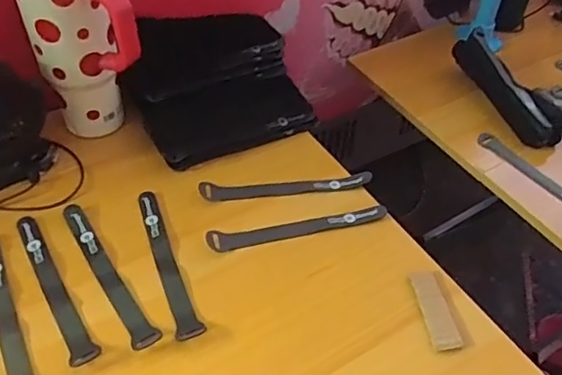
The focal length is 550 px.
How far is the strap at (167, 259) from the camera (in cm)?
54.7
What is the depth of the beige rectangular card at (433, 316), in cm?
52.9
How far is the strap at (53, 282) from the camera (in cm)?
51.9
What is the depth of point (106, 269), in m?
0.525
